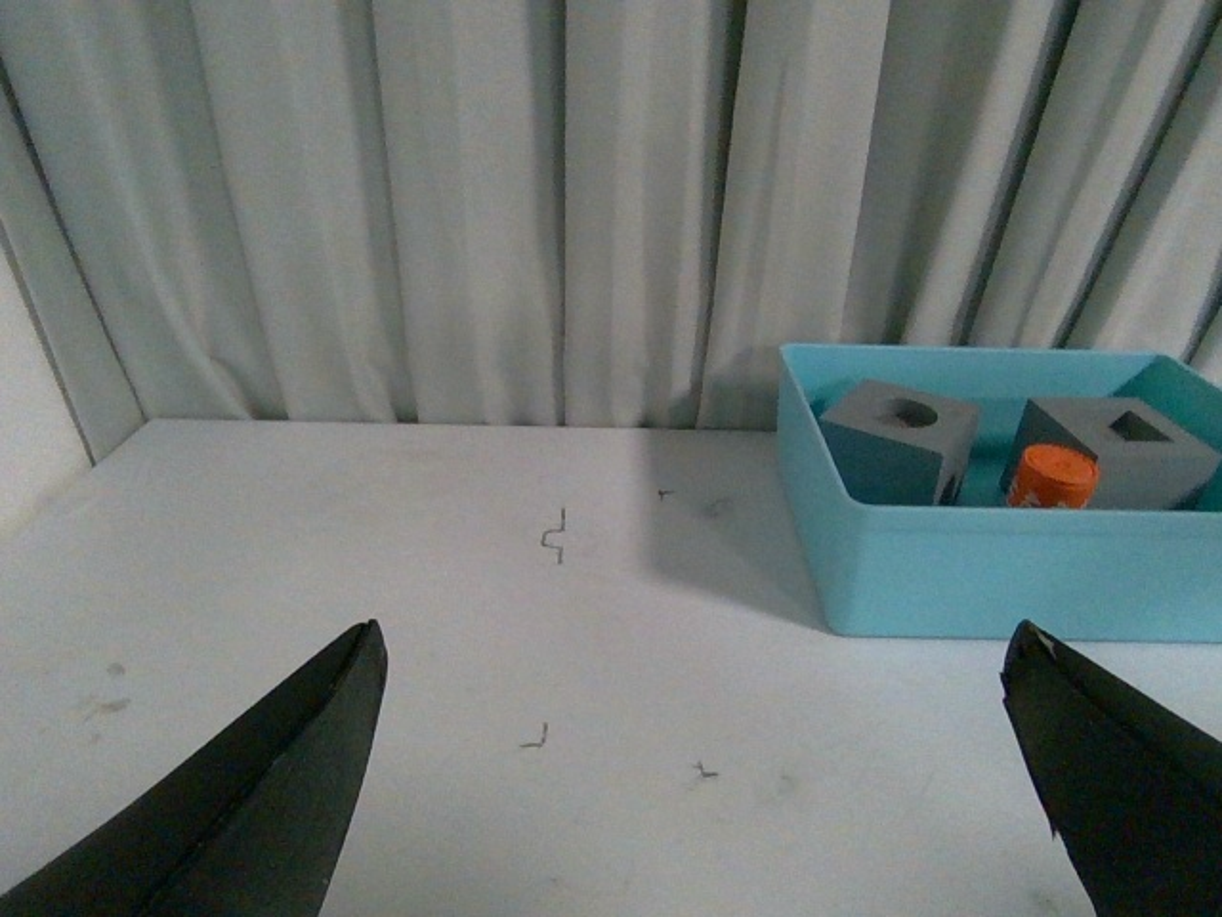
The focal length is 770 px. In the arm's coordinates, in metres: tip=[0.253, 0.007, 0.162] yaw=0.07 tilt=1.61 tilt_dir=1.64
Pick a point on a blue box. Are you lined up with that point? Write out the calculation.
Blue box: pixel (854, 543)
Spot straight below the gripper: below the picture
Offset right in the picture ≈ 0.137 m
Offset up in the picture ≈ 0.282 m
Picture right, in the arm's axes = (cos(yaw), sin(yaw)) = (cos(0.07), sin(0.07)) = (0.998, 0.070)
Picture up, in the arm's axes = (-sin(yaw), cos(yaw)) = (-0.070, 0.998)
Move = offset right × picture right + offset up × picture up = 0.137 × (0.998, 0.070) + 0.282 × (-0.070, 0.998) = (0.117, 0.291) m
New position = tip + move = (0.253, 0.007) + (0.117, 0.291) = (0.370, 0.298) m
Length of the move = √(0.117² + 0.291²) = 0.314 m
Lined up (within 0.02 m)? 0.314 ≥ 0.02, so no
